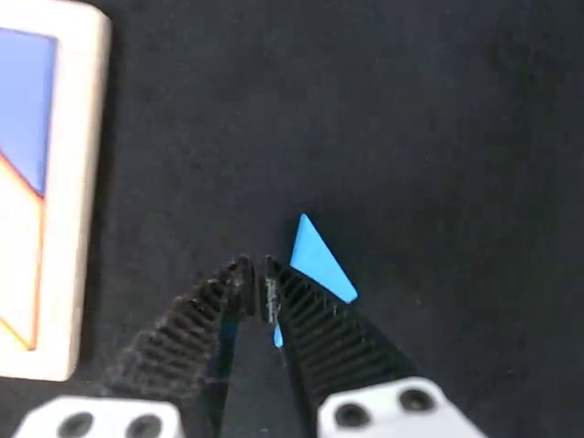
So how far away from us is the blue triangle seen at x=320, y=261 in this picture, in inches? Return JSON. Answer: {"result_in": 5.7}
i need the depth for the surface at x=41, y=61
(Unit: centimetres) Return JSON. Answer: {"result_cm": 13.0}
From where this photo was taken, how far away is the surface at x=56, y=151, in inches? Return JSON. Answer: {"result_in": 5.3}
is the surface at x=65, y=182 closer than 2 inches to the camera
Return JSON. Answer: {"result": false}
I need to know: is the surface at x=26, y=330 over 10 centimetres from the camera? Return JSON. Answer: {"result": true}
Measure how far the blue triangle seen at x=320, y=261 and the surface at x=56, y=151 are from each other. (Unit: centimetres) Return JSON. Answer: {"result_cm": 9.4}
